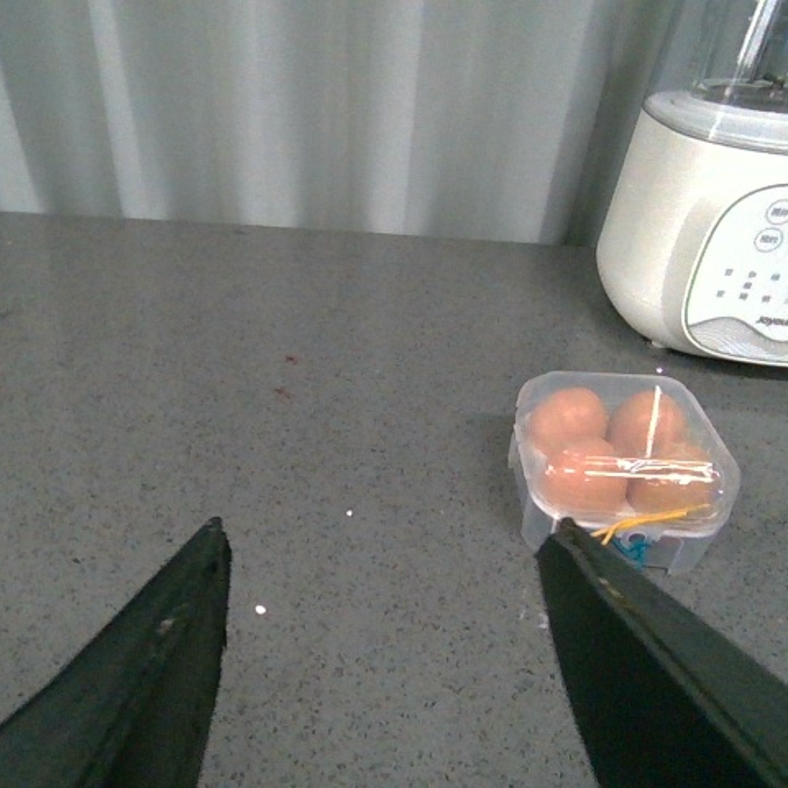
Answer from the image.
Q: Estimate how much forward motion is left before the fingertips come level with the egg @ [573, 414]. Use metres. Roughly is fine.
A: 0.23 m
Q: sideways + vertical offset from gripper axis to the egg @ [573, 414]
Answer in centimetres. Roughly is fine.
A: Right 13 cm, then down 11 cm
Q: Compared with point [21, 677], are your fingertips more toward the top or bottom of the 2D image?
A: Top
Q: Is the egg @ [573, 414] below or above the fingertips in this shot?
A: Above
